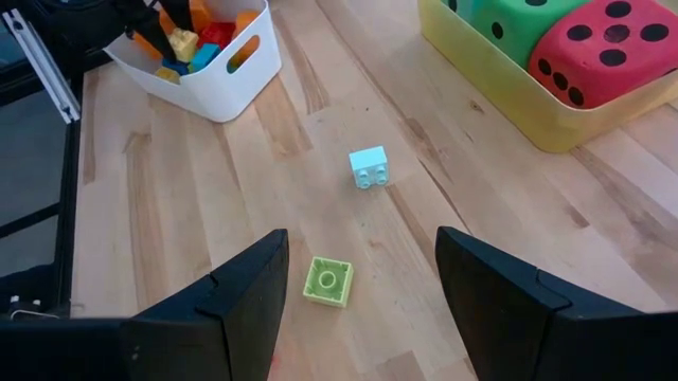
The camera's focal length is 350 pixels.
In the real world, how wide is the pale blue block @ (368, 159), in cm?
3 cm.

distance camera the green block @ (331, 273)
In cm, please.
27 cm.

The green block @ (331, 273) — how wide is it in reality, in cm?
3 cm.

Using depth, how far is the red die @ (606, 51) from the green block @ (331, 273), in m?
0.27 m.

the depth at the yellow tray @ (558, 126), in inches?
11 in.

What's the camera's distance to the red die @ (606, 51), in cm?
26 cm.

